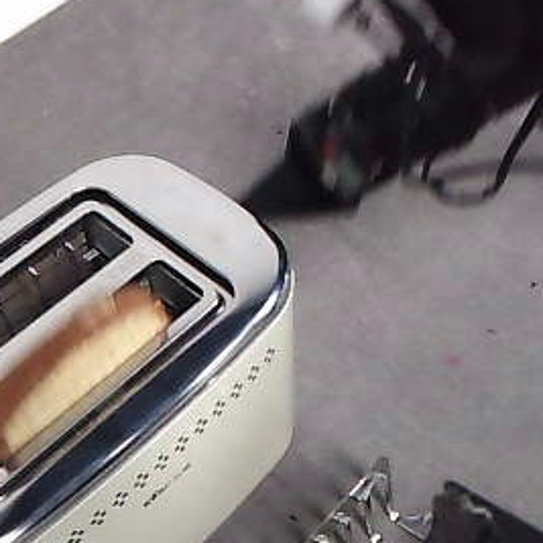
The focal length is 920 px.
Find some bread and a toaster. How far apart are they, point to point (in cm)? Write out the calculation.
Bread: at (123, 324), depth ≈ 43.6 cm
Toaster: at (55, 541), depth ≈ 41.8 cm
Offset in the image plane ≈ 10.3 cm
Depth offset = 43.6 - 41.8 = 1.8 cm
Straight-line distance = √(offset in the image plane² + depth offset²) = √(10.3² + 1.8²) = 10.5 cm
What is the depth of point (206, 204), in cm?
49.4
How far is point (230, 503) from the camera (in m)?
0.548
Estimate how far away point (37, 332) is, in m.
0.452
